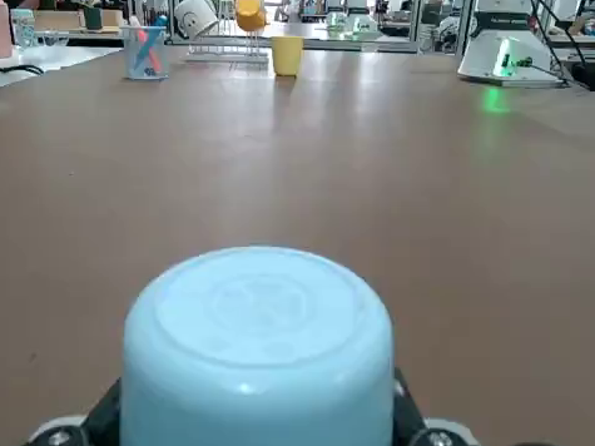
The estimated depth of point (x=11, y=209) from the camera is 35.3 centimeters.
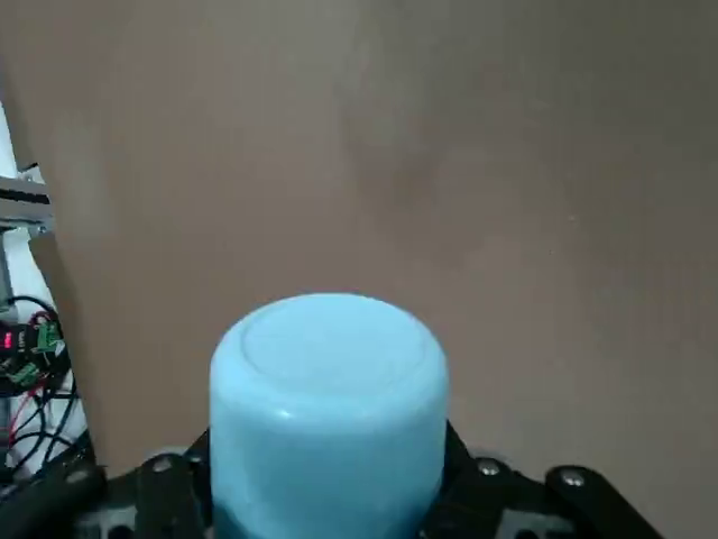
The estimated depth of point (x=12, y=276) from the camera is 49.5 centimeters.
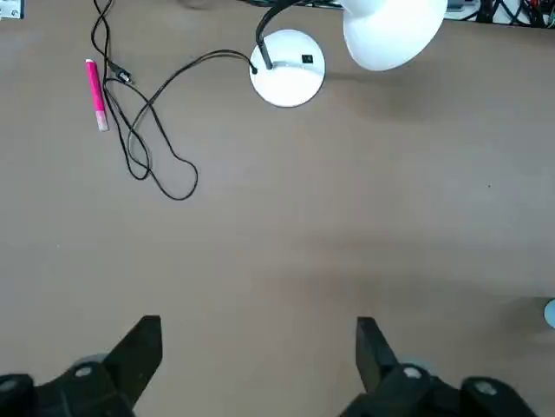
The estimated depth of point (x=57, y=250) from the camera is 66.0 centimeters.
